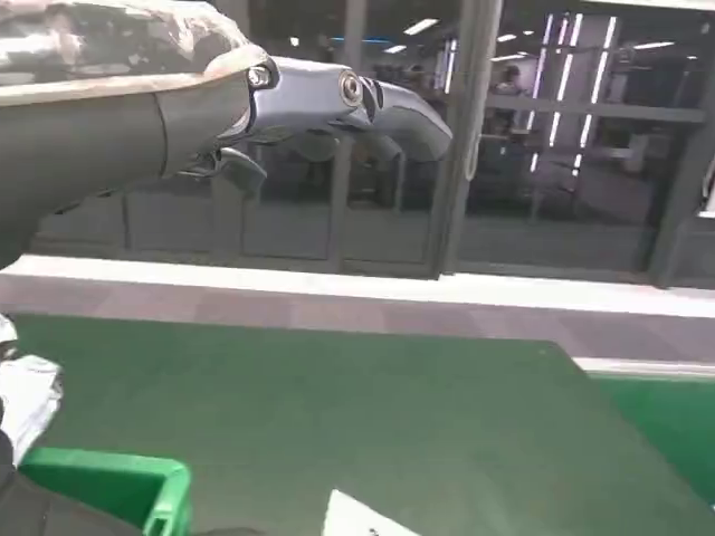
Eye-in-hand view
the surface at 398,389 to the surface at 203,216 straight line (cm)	260
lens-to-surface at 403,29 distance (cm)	283
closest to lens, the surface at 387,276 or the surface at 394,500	surface at 394,500
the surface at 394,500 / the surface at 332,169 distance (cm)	275
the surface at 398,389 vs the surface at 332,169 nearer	surface at 398,389
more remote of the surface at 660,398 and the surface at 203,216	surface at 203,216
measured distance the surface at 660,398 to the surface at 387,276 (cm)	253
